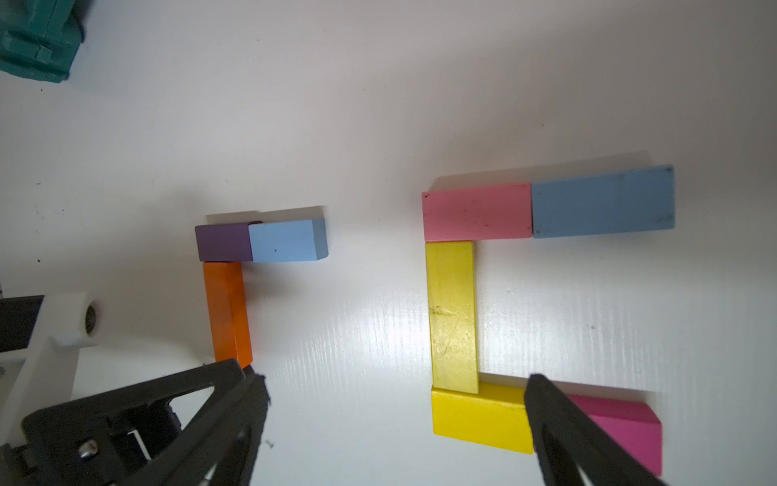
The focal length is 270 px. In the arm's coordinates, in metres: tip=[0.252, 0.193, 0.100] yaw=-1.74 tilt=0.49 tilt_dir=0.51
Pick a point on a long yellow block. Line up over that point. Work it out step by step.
Long yellow block: at (452, 314)
Going straight down, the gripper lands at: (433, 315)
Offset right in the picture ~ 0.012 m
Offset up in the picture ~ 0.002 m
Picture right, in the arm's axes = (cos(yaw), sin(yaw)) = (cos(-1.74), sin(-1.74)) = (-0.168, -0.986)
Picture up, in the arm's axes = (-sin(yaw), cos(yaw)) = (0.986, -0.168)
Move = offset right * picture right + offset up * picture up = 0.012 * (-0.168, -0.986) + 0.002 * (0.986, -0.168) = (0.000, -0.012) m
Target = tip + move = (0.252, 0.193) + (0.000, -0.012) = (0.252, 0.181) m
Length of the move = sqrt(0.000**2 + (-0.012)**2) = 0.012 m
Already lined up (within 0.02 m)? 0.012 < 0.02, so yes
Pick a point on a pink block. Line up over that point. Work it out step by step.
Pink block: at (476, 211)
Going straight down, the gripper lands at: (433, 315)
Offset right in the picture ~ 0.025 m
Offset up in the picture ~ 0.061 m
Picture right, in the arm's axes = (cos(yaw), sin(yaw)) = (cos(-1.74), sin(-1.74)) = (-0.168, -0.986)
Picture up, in the arm's axes = (-sin(yaw), cos(yaw)) = (0.986, -0.168)
Move = offset right * picture right + offset up * picture up = 0.025 * (-0.168, -0.986) + 0.061 * (0.986, -0.168) = (0.056, -0.035) m
Target = tip + move = (0.252, 0.193) + (0.056, -0.035) = (0.308, 0.158) m
Length of the move = sqrt(0.056**2 + (-0.035)**2) = 0.066 m
Already lined up (within 0.02 m)? 0.066 >= 0.02, so no
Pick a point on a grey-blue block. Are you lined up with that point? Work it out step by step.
Grey-blue block: at (603, 201)
Going straight down, the gripper lands at: (433, 315)
Offset right in the picture ~ 0.085 m
Offset up in the picture ~ 0.065 m
Picture right, in the arm's axes = (cos(yaw), sin(yaw)) = (cos(-1.74), sin(-1.74)) = (-0.168, -0.986)
Picture up, in the arm's axes = (-sin(yaw), cos(yaw)) = (0.986, -0.168)
Move = offset right * picture right + offset up * picture up = 0.085 * (-0.168, -0.986) + 0.065 * (0.986, -0.168) = (0.050, -0.095) m
Target = tip + move = (0.252, 0.193) + (0.050, -0.095) = (0.302, 0.098) m
Length of the move = sqrt(0.050**2 + (-0.095)**2) = 0.107 m
Lined up (within 0.02 m)? 0.107 >= 0.02, so no
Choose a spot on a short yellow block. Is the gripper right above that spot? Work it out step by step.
Short yellow block: at (478, 416)
Going straight down, the gripper lands at: (433, 315)
Offset right in the picture ~ 0.029 m
Offset up in the picture ~ -0.057 m
Picture right, in the arm's axes = (cos(yaw), sin(yaw)) = (cos(-1.74), sin(-1.74)) = (-0.168, -0.986)
Picture up, in the arm's axes = (-sin(yaw), cos(yaw)) = (0.986, -0.168)
Move = offset right * picture right + offset up * picture up = 0.029 * (-0.168, -0.986) + (-0.057) * (0.986, -0.168) = (-0.061, -0.019) m
Target = tip + move = (0.252, 0.193) + (-0.061, -0.019) = (0.191, 0.174) m
Length of the move = sqrt((-0.061)**2 + (-0.019)**2) = 0.064 m
Lined up (within 0.02 m)? 0.064 >= 0.02, so no
